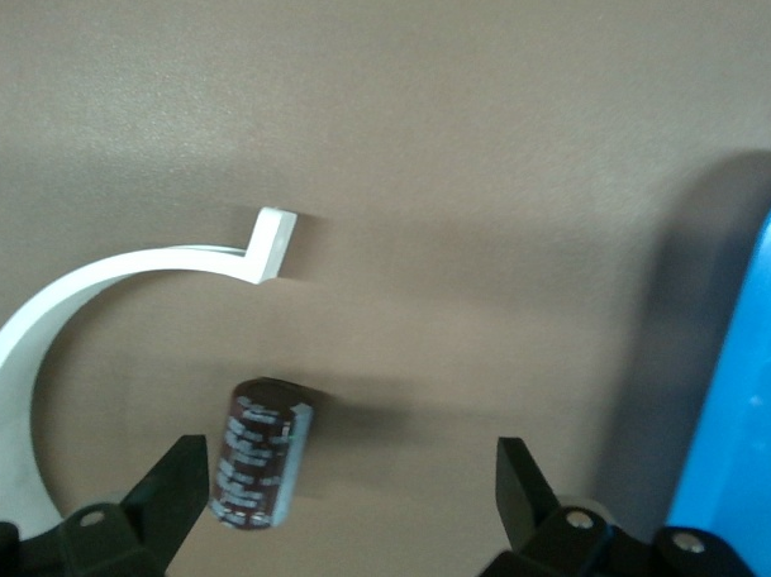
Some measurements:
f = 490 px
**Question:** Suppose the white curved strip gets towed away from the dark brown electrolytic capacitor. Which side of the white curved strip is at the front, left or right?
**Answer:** Left

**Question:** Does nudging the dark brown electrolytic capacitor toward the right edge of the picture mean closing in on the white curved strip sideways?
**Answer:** No

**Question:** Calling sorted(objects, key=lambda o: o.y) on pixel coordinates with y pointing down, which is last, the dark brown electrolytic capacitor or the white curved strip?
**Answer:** The dark brown electrolytic capacitor

